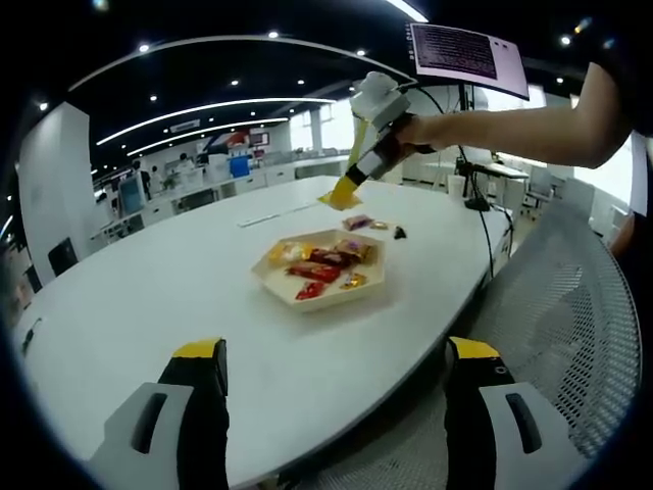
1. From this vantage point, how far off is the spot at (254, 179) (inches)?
The spot at (254, 179) sits about 91.5 in away.
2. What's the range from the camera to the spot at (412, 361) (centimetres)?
About 18.7 cm from the camera.
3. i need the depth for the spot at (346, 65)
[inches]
Approximately 121.5 in.
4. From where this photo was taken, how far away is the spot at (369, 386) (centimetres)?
16.9 cm or so.
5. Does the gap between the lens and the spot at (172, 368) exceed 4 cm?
yes
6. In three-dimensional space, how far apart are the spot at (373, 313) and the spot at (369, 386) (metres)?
Around 0.102 m.
